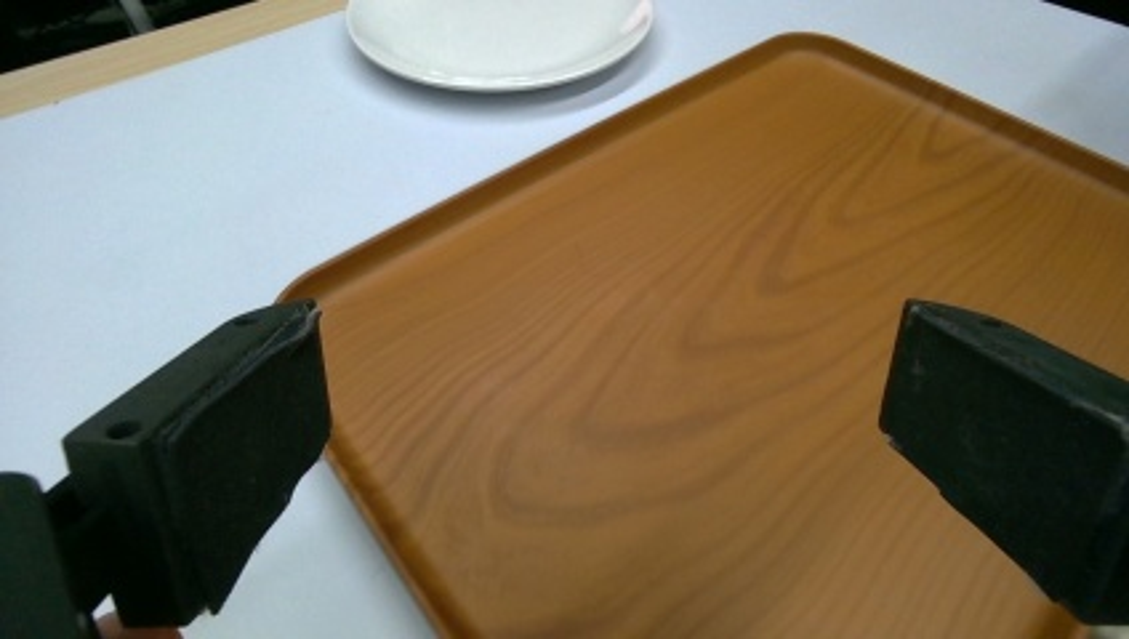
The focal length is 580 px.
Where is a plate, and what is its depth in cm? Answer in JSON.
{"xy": [472, 46], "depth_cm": 37.6}
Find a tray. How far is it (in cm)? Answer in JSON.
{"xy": [608, 334], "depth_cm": 23.5}
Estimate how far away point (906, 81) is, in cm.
34.5
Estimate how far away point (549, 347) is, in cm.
23.0
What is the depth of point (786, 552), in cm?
18.5
